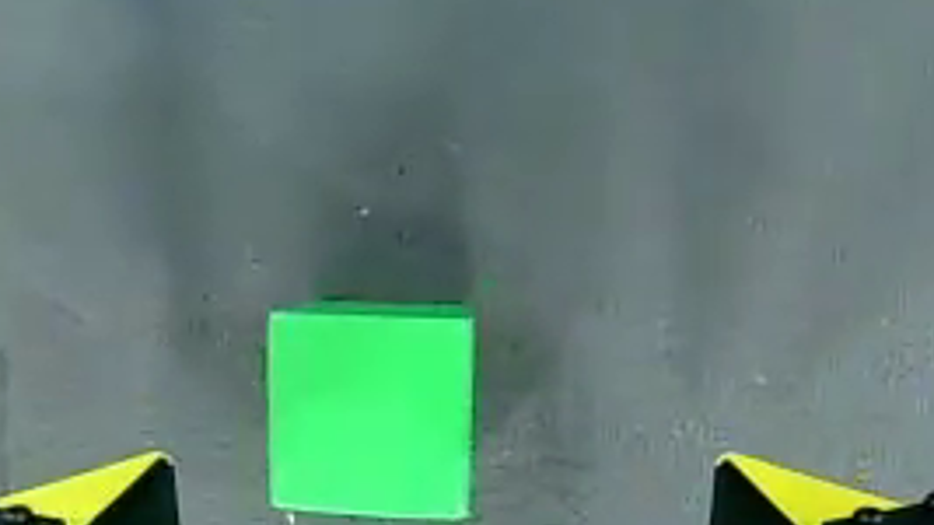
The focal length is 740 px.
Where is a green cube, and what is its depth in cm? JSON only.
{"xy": [365, 379], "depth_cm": 9.7}
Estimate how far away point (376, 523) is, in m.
0.123
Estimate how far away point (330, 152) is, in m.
0.128
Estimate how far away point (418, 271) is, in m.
0.126
